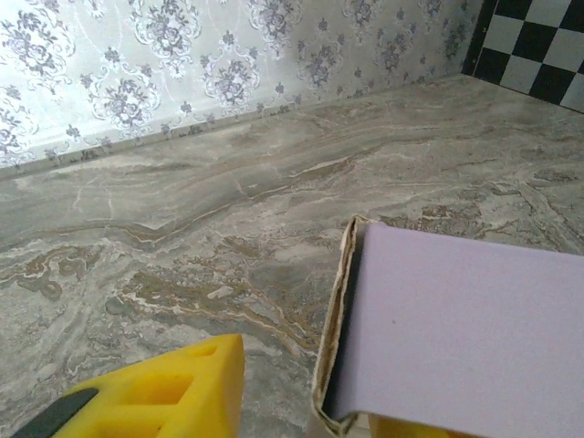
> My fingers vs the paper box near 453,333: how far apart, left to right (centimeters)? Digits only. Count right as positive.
2.4
